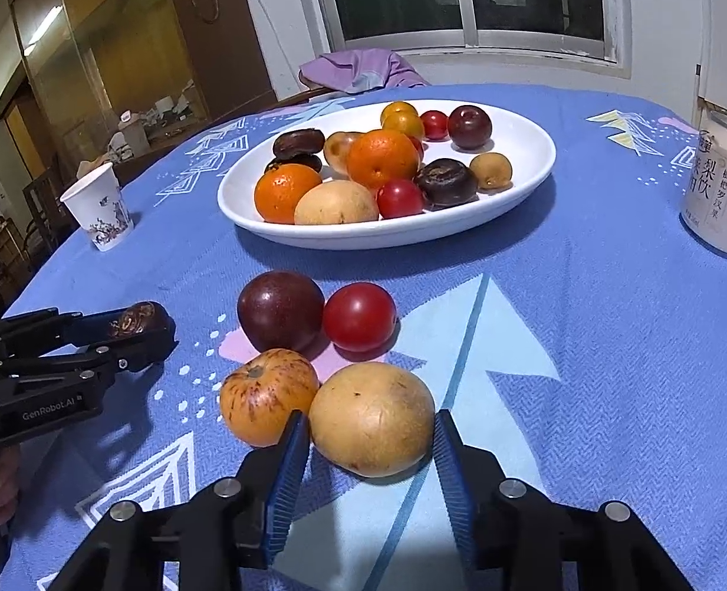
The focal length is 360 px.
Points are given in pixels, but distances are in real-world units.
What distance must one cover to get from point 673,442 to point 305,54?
5.113 ft

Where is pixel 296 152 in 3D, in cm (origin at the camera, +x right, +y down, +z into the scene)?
(-5.2, -11.2, 26.5)

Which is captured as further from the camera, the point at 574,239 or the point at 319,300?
the point at 574,239

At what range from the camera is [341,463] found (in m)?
0.110

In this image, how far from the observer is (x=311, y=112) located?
1.642 ft

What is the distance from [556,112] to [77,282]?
580 mm

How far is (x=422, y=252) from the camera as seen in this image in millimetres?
208

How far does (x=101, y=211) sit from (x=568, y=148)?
476mm

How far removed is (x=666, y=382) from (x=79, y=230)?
2.085 feet

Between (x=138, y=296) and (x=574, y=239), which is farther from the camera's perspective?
(x=138, y=296)

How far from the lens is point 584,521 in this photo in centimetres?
5.8

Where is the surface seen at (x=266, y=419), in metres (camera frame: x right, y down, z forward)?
(-0.035, 0.043, 0.121)

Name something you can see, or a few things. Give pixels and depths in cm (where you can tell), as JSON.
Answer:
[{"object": "tan round fruit", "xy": [372, 419], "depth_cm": 10.7}, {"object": "drink can", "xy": [726, 191]}, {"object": "dark plum", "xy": [280, 309], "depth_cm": 14.9}, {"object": "orange speckled fruit", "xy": [267, 398], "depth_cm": 12.2}, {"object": "white oval plate", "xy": [528, 162]}, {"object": "small red fruit", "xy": [358, 309], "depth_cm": 15.0}]

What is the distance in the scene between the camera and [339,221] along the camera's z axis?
186mm

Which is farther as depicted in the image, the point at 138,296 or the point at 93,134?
the point at 93,134

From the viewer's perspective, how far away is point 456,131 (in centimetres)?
27.6

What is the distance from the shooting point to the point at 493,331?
6.20 inches

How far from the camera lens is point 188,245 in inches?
11.03
